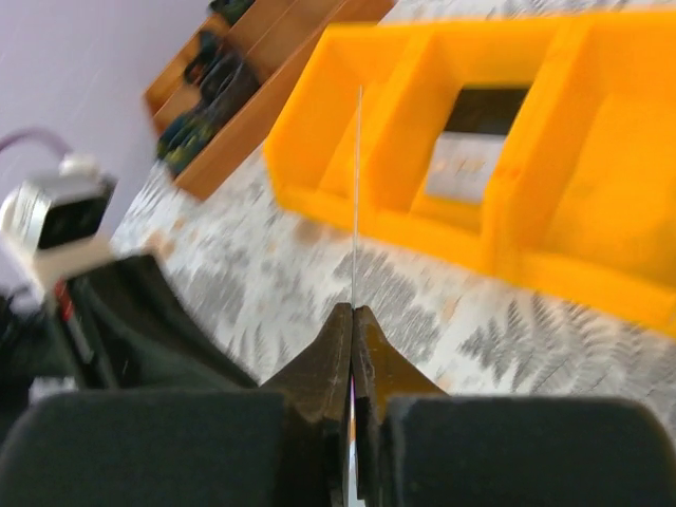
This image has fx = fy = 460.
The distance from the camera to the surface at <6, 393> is 12.5 inches.
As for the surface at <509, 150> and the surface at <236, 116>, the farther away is the surface at <236, 116>.
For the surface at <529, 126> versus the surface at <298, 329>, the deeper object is the surface at <298, 329>.
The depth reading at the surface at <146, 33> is 27.6 inches.
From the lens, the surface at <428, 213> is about 15.4 inches away.
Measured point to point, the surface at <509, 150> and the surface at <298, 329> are 9.8 inches apart.
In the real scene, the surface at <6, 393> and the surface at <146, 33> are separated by 22.8 inches, point to point.
